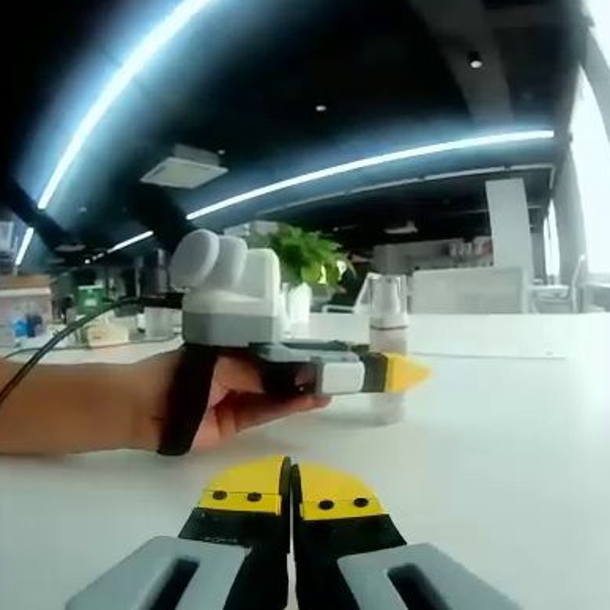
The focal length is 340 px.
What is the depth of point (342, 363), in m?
0.225
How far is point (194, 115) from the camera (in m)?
2.861
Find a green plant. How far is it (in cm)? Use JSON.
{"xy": [311, 259], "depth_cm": 97.2}
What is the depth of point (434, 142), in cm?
333.8
